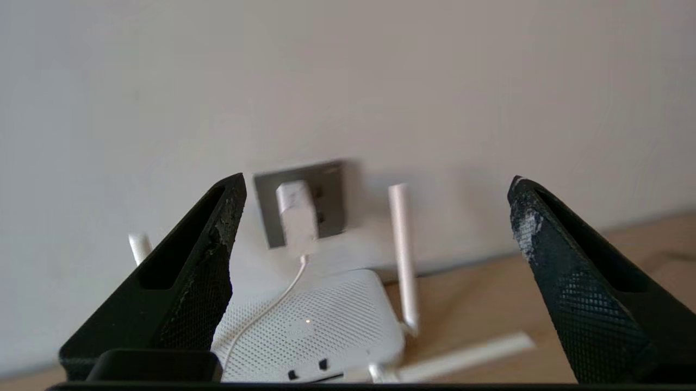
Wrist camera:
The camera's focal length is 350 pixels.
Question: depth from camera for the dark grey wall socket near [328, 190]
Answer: 36.2 centimetres.

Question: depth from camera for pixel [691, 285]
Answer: 45.1 centimetres.

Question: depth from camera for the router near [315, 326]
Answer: 40.8 centimetres.

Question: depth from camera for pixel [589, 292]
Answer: 7.4 centimetres.

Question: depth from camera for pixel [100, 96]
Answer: 27.4 centimetres.

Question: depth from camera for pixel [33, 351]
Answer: 37.5 centimetres.

